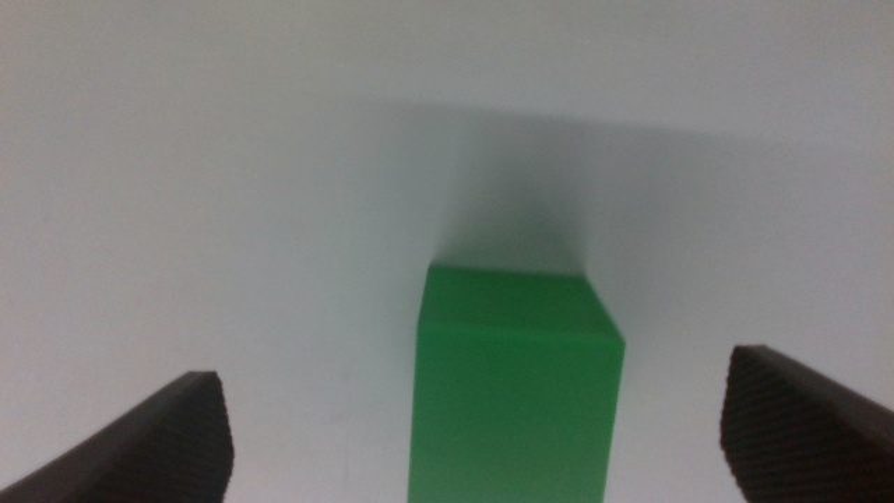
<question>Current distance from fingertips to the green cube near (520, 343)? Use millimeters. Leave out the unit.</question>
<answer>33</answer>
